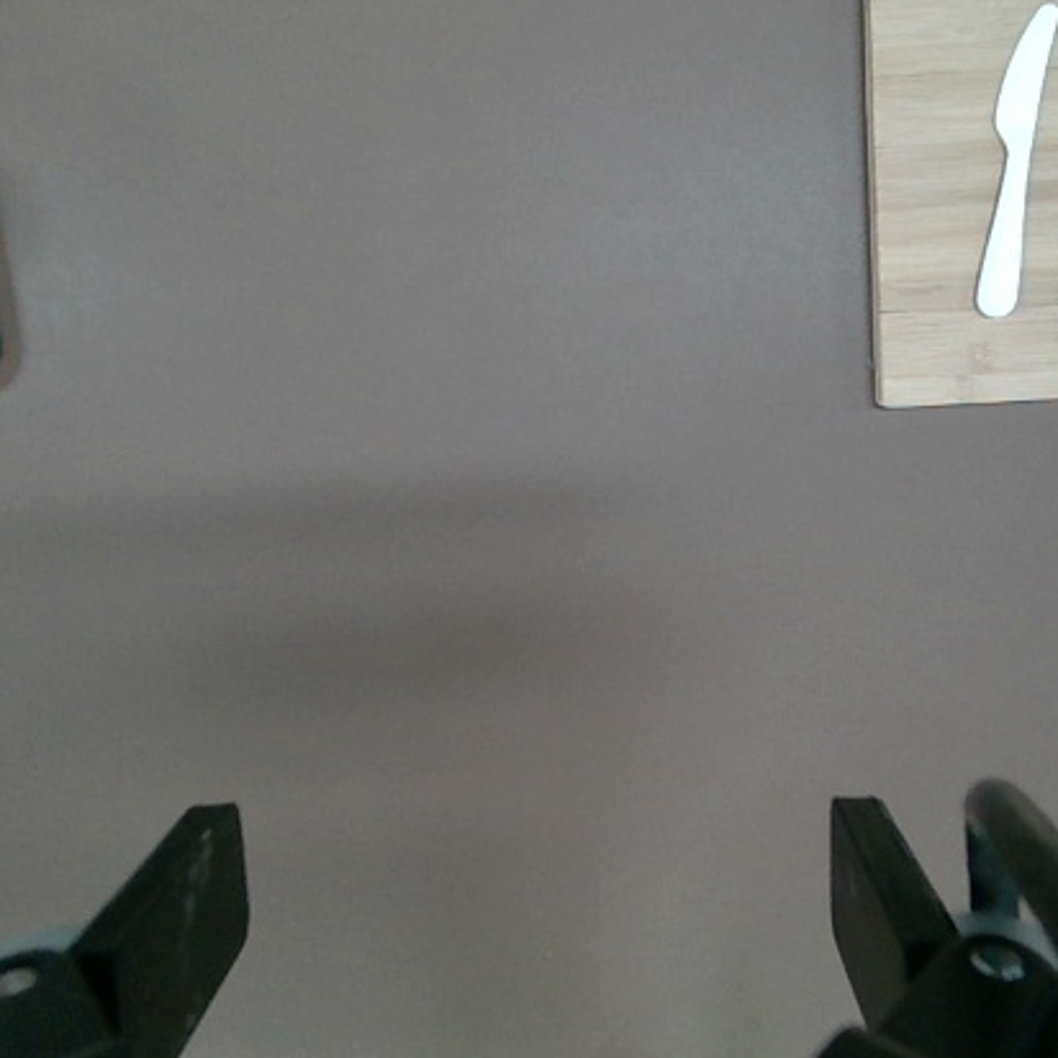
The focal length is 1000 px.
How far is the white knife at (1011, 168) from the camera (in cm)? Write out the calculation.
True size ~ 16.5 cm
Endpoints: (990, 314), (1034, 17)
Size in pixels = sqrt((1034 - 990)**2 + (314 - 17)**2) = 300 px
Depth = focal length * true size / size in pixels = 1000 * 16.5 / 300 = 55.0 cm
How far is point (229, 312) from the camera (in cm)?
59.3
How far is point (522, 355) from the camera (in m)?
0.592
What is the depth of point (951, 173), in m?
0.559
